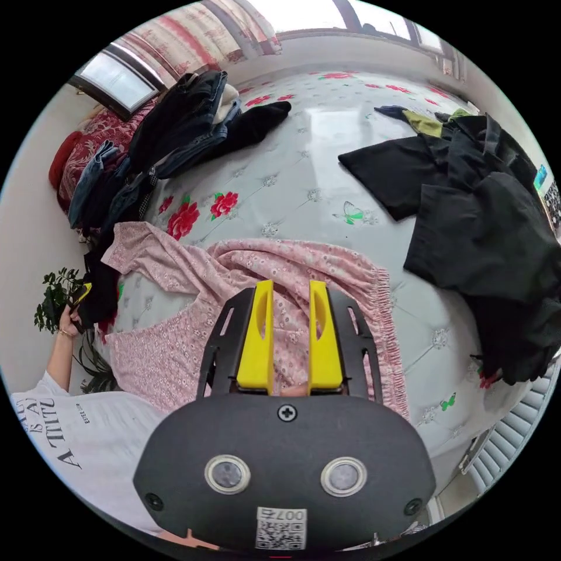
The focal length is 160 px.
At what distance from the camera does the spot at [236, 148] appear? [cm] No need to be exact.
The estimated depth of the spot at [236, 148] from the camera is 41 centimeters.
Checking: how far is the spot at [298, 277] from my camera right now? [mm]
From the viewpoint of this photo, the spot at [298, 277] is 249 millimeters away.
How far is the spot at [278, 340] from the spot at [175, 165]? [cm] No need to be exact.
The distance of the spot at [278, 340] from the spot at [175, 165] is about 67 centimeters.
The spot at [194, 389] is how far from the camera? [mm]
The estimated depth of the spot at [194, 389] from the camera is 298 millimeters.
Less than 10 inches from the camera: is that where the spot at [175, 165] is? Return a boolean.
False
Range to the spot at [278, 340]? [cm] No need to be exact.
The distance from the camera to the spot at [278, 340] is 23 centimeters.
